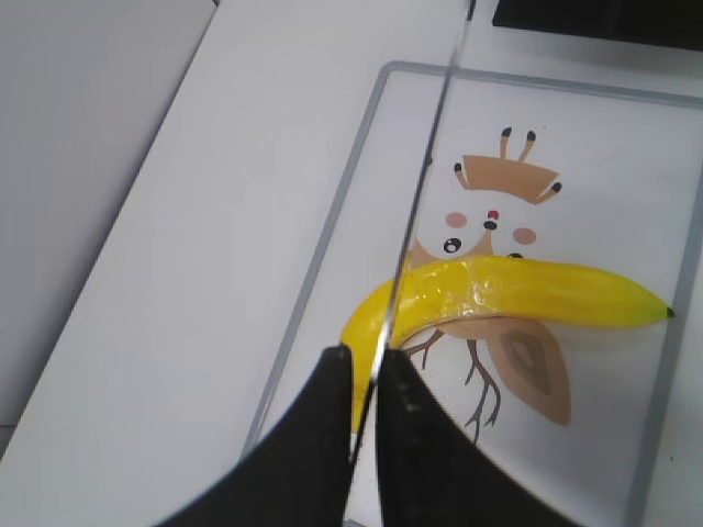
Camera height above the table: 33 centimetres
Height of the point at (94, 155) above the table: 3 centimetres
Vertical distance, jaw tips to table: 21 centimetres
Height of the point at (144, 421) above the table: 0 centimetres
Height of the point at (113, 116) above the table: 3 centimetres
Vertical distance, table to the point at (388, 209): 0 centimetres
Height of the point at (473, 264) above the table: 3 centimetres
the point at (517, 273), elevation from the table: 3 centimetres
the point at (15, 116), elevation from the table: 10 centimetres
